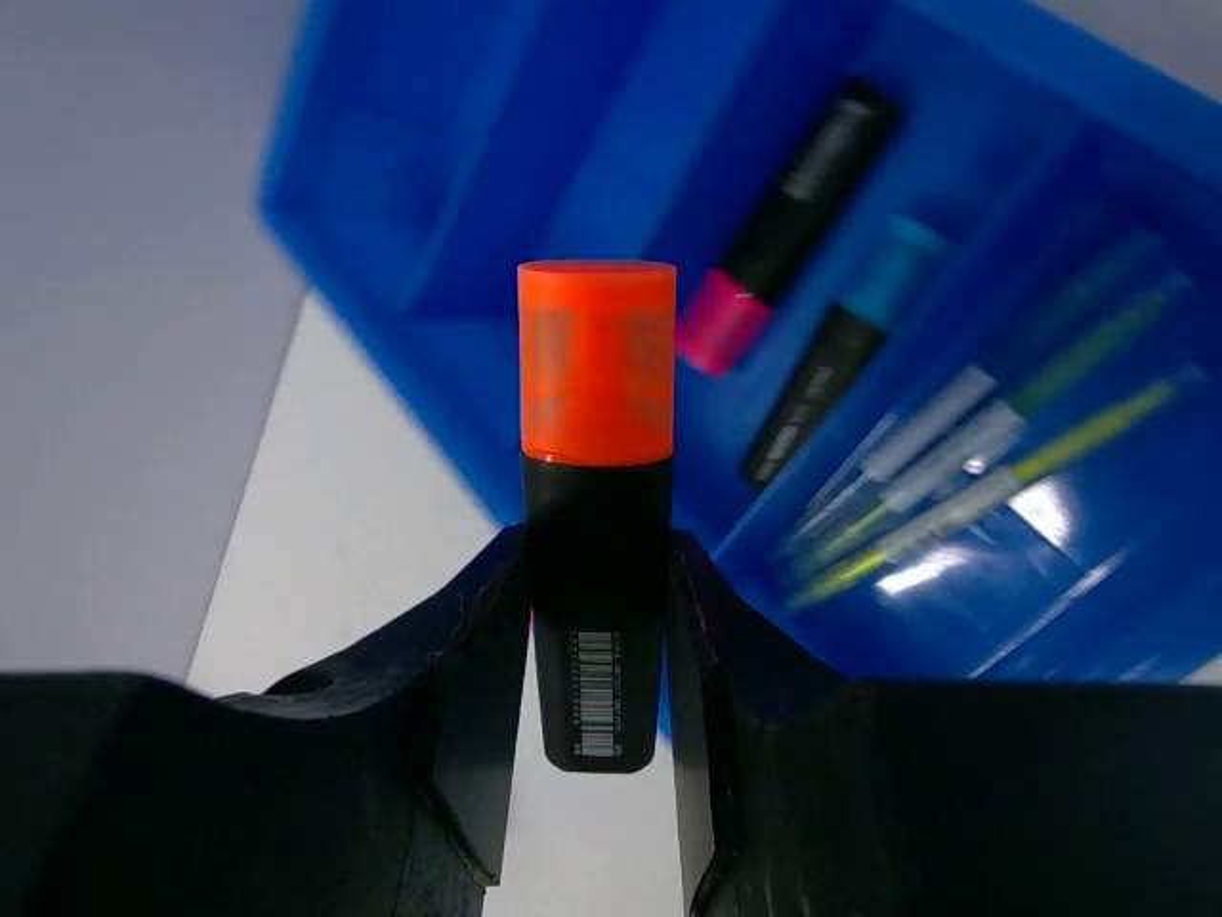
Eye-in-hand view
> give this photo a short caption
gripper holding a marker over a blue tray
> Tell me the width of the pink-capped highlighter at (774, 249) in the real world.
My estimate is 0.024 m.
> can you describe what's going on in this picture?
a black gripper is holding up a black marker-like object with a bright orange end and a barcode on its side. behind it, out of focus, is a blue tray with compartments holding a few more pens and markers. the tray sits on a pale surface.
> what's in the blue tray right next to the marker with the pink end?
a black marker with a light blue end
